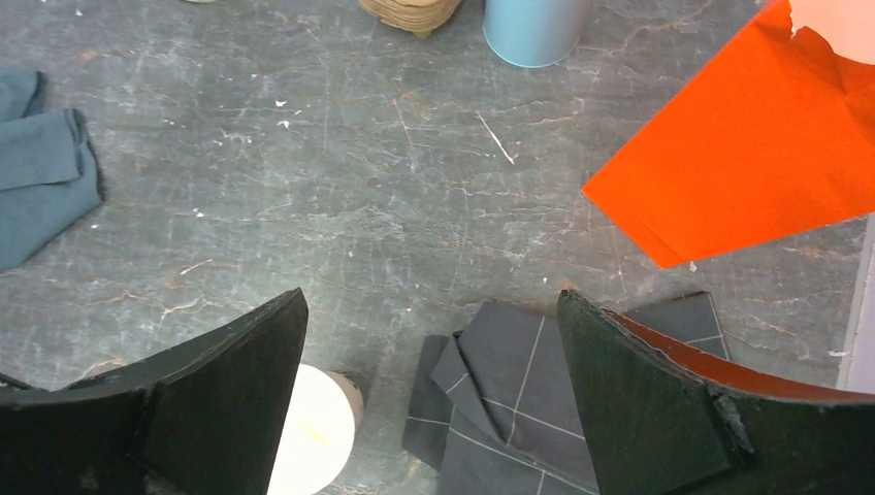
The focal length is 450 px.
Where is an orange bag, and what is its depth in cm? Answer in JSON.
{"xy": [742, 170], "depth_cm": 26.6}
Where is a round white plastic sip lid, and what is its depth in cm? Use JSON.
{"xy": [326, 406], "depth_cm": 30.0}
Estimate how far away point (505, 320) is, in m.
0.386
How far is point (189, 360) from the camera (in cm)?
8.6
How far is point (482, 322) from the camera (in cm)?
39.3
